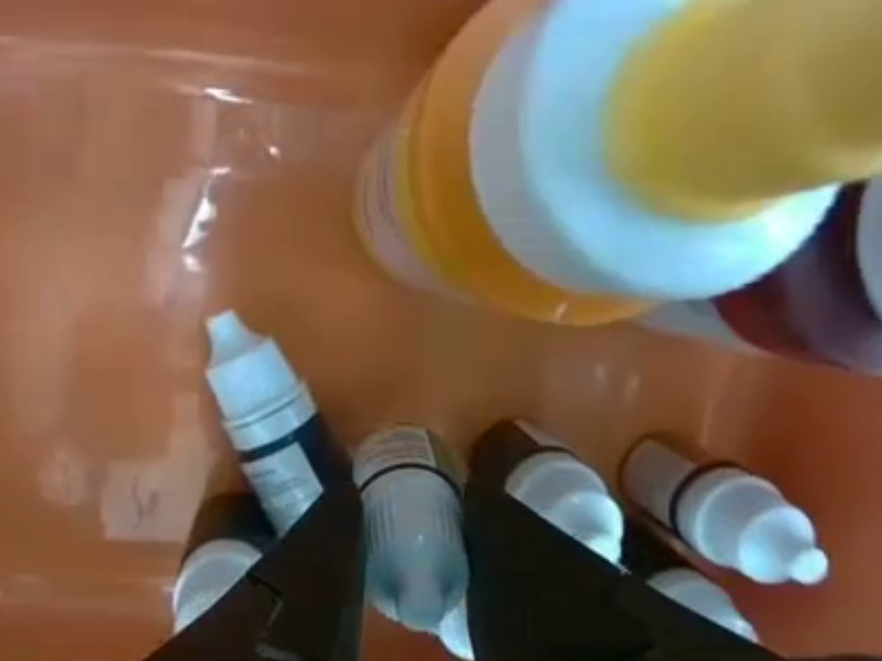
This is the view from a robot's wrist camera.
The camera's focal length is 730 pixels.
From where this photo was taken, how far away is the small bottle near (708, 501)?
I'd say 13.1 cm.
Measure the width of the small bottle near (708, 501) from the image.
About 1.7 cm, judging by the image.
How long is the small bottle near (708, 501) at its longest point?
About 4.3 cm, I think.
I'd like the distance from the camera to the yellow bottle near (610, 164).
5.1 cm or so.
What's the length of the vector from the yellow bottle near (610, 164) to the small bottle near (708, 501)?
Approximately 9.9 cm.
